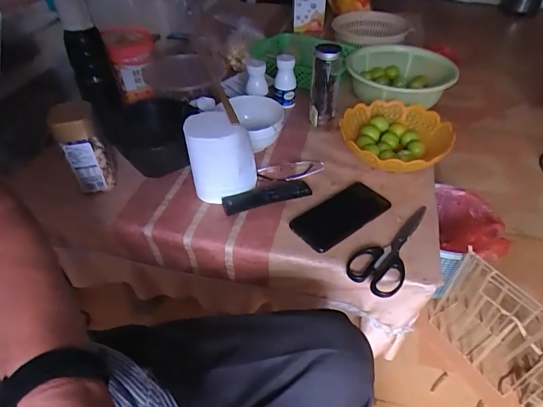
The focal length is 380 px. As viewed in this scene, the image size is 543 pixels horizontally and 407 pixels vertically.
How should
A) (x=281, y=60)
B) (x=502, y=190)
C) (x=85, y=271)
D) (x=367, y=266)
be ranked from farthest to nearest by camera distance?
(x=502, y=190) > (x=281, y=60) > (x=85, y=271) > (x=367, y=266)

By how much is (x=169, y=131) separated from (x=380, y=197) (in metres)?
0.402

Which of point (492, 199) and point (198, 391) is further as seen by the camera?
point (492, 199)

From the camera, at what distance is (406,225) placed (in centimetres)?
58.7

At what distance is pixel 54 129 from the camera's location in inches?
21.92

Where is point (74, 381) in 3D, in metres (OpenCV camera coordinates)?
(-0.139, 0.126, 0.268)

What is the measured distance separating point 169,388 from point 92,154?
387 millimetres

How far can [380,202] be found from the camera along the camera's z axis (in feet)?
2.039

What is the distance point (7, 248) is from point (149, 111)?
45.6cm

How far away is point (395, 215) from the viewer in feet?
1.966

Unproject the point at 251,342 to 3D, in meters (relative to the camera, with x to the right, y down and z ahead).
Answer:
(-0.021, 0.143, 0.390)

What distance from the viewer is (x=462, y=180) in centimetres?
139.2

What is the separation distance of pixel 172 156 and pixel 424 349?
70.4cm

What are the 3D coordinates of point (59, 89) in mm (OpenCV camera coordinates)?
(-500, -269, 890)

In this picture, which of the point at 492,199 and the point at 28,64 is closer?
the point at 28,64

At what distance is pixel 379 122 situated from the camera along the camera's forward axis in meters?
0.737

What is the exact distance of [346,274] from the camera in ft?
1.732

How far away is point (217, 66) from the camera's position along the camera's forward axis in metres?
0.899

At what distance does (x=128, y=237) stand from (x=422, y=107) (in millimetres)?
587

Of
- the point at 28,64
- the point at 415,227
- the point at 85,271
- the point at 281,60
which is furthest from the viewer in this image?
the point at 28,64

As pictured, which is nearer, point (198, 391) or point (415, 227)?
point (198, 391)

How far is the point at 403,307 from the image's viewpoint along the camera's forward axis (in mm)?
541

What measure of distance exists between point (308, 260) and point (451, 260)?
0.449 metres
